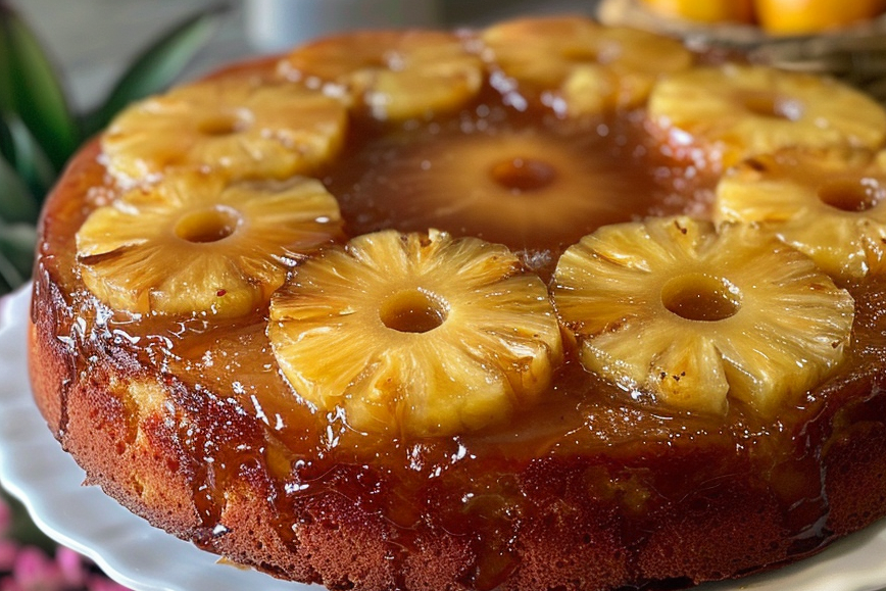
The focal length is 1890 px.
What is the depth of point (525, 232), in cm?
62.5
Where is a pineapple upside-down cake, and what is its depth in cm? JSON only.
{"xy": [506, 310], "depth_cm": 56.7}
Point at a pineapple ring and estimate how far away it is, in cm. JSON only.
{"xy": [701, 314], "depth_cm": 58.4}
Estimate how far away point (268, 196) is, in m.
0.619
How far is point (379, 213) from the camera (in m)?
0.634
